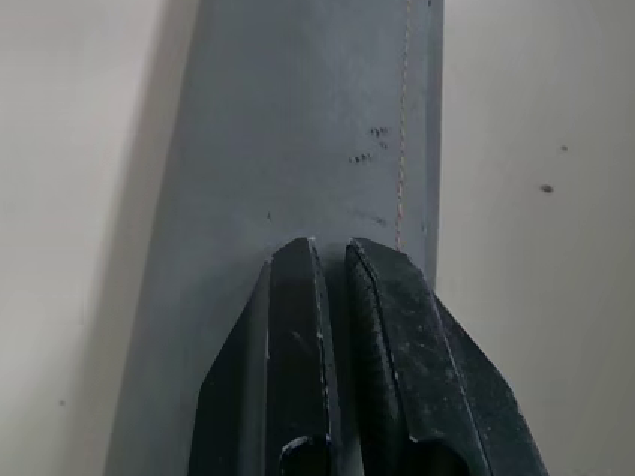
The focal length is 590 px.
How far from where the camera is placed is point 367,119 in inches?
4.34

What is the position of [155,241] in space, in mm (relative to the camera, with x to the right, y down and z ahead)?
(-30, 1, 107)

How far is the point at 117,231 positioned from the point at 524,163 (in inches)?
4.14

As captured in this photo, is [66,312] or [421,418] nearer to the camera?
[421,418]

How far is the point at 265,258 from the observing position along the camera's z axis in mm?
99

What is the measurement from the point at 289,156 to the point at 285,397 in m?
0.05

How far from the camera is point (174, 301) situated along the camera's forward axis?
0.326ft

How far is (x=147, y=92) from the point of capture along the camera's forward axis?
0.500 feet

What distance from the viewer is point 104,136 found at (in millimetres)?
147

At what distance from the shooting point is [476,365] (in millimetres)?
68

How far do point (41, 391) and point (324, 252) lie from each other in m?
0.07

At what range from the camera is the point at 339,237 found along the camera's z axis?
0.335 ft

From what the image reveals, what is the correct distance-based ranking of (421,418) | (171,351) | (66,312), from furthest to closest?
(66,312) > (171,351) > (421,418)

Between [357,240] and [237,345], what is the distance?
0.03 meters

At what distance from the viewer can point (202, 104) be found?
4.34 inches

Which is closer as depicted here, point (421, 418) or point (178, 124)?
point (421, 418)

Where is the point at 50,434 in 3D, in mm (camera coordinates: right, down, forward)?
(-57, 42, 124)

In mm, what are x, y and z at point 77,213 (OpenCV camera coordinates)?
(-58, -6, 140)

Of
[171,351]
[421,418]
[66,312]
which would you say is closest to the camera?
[421,418]

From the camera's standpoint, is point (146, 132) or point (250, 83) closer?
point (250, 83)

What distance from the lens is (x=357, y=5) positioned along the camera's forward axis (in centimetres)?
11.7

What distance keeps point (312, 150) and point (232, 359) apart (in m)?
0.05
